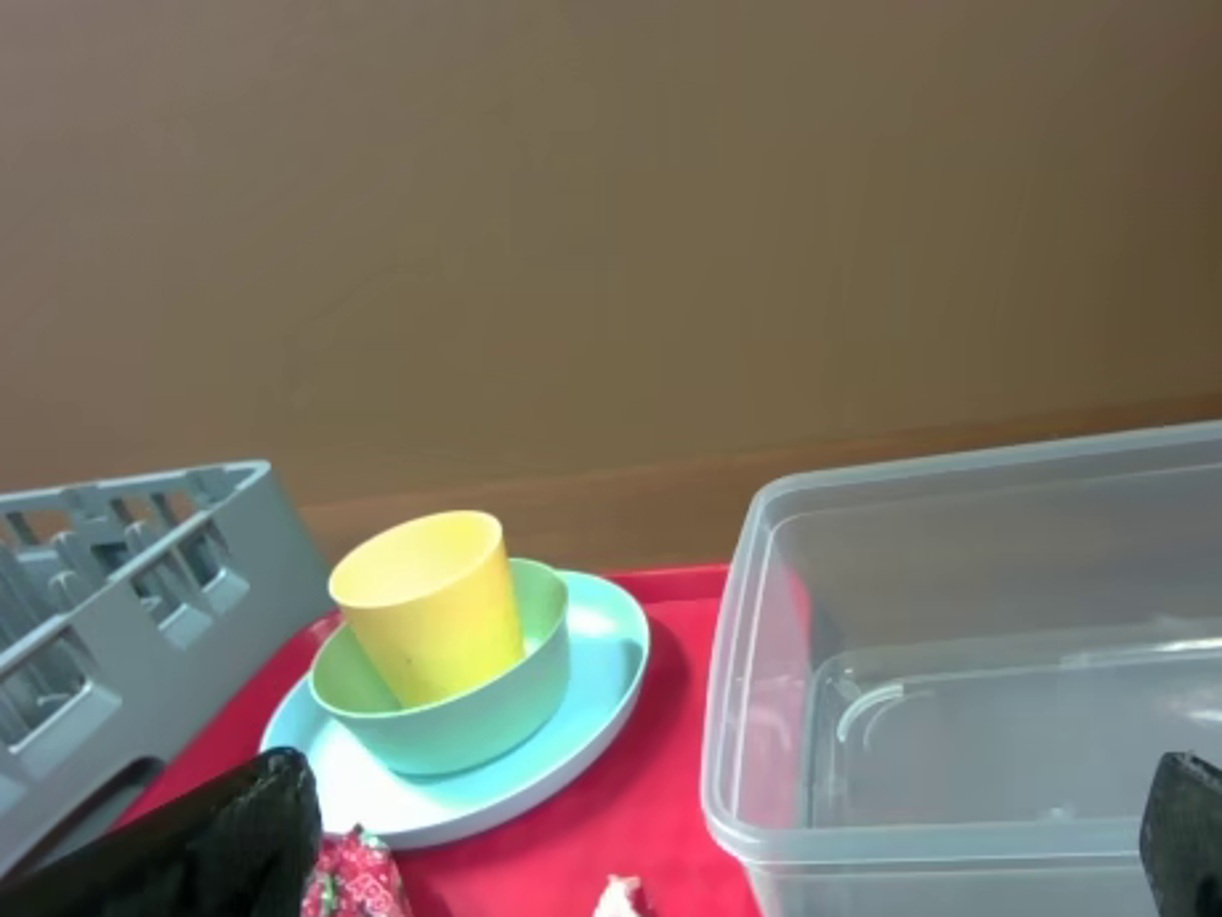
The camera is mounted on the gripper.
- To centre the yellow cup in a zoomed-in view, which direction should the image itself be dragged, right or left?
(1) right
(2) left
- (1)
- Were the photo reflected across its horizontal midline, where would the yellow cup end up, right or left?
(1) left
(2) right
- (1)
